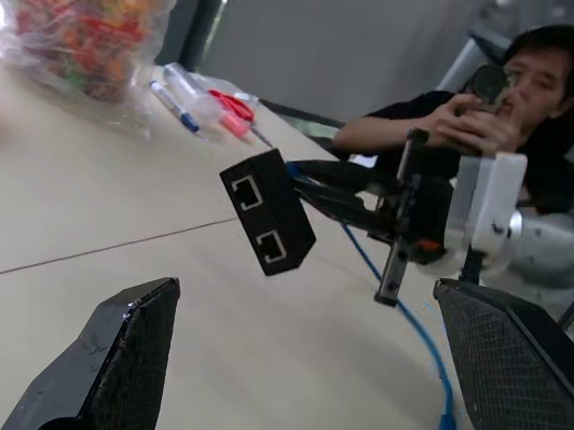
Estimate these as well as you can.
The true width of the small black box at pixel [260, 189] is 1.4 inches.
The distance from the camera to the small black box at pixel [260, 189] is 9.4 inches.
Physically, the small black box at pixel [260, 189] is about 2.7 inches in length.
